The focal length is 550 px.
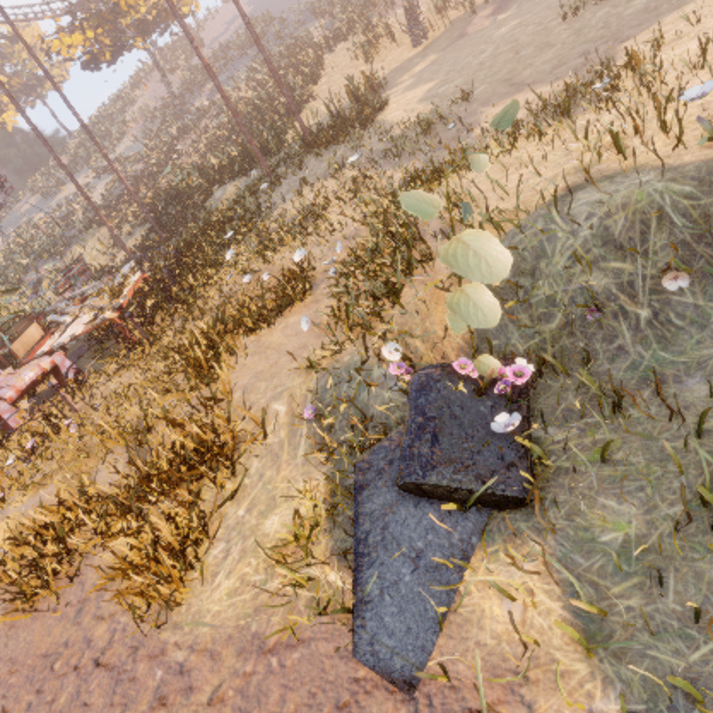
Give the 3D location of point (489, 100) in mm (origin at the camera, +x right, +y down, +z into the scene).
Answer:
(2741, -5298, 11481)

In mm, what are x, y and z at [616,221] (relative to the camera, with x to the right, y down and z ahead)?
(2013, -1046, 4322)

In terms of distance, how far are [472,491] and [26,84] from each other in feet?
231

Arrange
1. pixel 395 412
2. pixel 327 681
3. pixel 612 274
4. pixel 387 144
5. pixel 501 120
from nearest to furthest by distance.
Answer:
pixel 501 120 → pixel 327 681 → pixel 612 274 → pixel 395 412 → pixel 387 144

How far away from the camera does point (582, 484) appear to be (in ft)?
11.2

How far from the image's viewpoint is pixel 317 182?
13.3 metres

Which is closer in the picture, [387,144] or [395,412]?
[395,412]

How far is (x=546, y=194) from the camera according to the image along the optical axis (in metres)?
5.20

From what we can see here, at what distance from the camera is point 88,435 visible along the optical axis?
7911 millimetres

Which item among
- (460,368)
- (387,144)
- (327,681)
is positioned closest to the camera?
(327,681)

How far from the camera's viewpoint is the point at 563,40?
11.5 metres

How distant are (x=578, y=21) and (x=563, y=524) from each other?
1232 centimetres

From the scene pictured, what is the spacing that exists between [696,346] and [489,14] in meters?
21.8

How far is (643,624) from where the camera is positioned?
2.71 meters

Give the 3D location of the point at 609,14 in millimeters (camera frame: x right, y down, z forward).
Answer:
(4934, -6683, 10939)

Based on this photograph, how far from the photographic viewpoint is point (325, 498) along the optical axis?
454cm

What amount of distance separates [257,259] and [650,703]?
31.8 ft

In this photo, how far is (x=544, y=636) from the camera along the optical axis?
113 inches

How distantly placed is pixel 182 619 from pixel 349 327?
10.3 ft

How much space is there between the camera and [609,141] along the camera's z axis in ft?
17.8

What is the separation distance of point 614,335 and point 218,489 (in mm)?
3831

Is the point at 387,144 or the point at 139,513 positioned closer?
the point at 139,513

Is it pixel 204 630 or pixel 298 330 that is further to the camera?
pixel 298 330
